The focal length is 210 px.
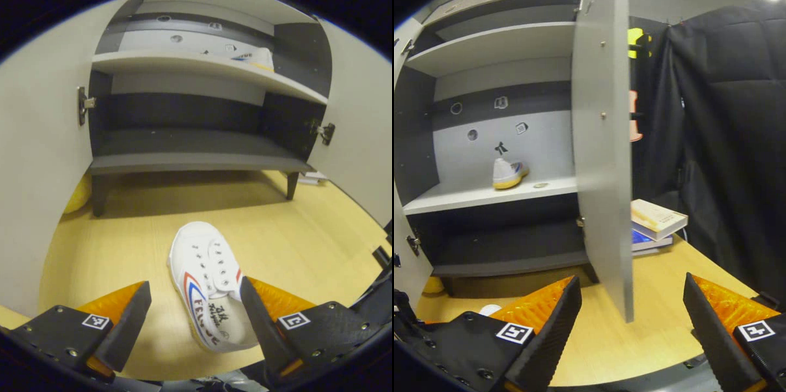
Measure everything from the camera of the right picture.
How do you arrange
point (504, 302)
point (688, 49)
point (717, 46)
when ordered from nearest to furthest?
point (504, 302) < point (717, 46) < point (688, 49)

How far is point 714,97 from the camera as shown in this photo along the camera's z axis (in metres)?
0.683

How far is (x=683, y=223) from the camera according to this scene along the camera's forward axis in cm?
67.0

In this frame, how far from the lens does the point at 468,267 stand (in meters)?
0.437

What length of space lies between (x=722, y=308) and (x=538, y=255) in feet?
1.567

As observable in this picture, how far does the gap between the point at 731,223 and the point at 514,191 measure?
2.924ft

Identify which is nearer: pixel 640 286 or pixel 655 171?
pixel 640 286

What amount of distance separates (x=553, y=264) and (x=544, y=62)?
716mm

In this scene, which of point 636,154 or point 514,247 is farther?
point 636,154

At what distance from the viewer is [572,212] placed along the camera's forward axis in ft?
2.416

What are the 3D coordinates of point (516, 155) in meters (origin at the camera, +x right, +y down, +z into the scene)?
(-0.256, -0.154, 0.665)

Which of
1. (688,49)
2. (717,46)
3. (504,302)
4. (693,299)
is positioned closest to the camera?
(693,299)

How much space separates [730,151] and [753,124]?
0.182 meters

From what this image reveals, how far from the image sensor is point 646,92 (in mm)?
922

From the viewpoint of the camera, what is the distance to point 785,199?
49.0cm

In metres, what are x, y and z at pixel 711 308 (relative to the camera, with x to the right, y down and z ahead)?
(0.061, 0.071, 0.081)

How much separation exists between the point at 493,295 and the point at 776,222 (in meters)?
1.008

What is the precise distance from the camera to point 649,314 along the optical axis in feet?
1.294

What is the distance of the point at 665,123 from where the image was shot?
98.1 cm

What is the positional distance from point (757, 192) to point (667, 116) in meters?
0.645

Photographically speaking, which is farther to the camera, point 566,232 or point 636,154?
point 636,154

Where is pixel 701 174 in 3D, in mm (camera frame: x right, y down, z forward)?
(564, -127, 931)

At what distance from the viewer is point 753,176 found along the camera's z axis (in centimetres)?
61.6
